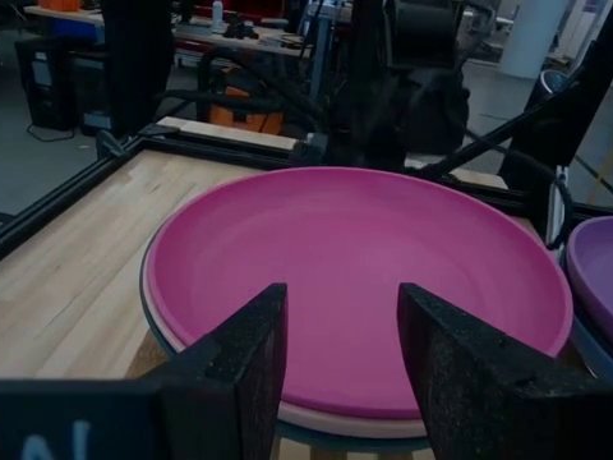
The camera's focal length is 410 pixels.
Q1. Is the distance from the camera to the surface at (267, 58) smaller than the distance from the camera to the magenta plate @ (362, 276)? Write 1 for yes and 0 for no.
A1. 0

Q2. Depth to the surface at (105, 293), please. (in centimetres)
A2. 44.7

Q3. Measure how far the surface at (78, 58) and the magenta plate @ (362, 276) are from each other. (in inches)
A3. 130.5

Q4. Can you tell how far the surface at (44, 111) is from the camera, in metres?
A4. 3.085

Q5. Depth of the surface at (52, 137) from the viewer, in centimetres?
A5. 298.8

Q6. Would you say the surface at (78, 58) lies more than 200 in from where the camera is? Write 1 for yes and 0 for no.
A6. 0

